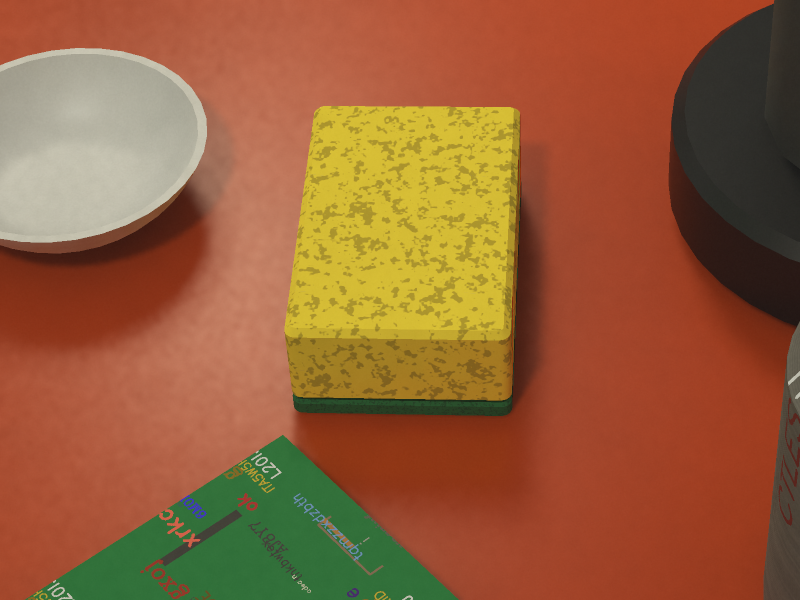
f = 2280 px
Query: Tell me the distance from the viewpoint to the spot at pixel column 782, row 442.
a: 572 millimetres
b: 328 millimetres
c: 108 millimetres
d: 188 millimetres
Result: a
Query: What's the range from the camera to the bowl at column 91, row 147?
a: 768 millimetres
b: 225 millimetres
c: 415 millimetres
Result: a
Query: Tell me the distance from the camera to the sponge at column 407, row 262.
a: 677 millimetres
b: 362 millimetres
Result: a
Query: please estimate depth for the spot at pixel column 343, row 567
a: 630 millimetres
b: 368 millimetres
Result: a
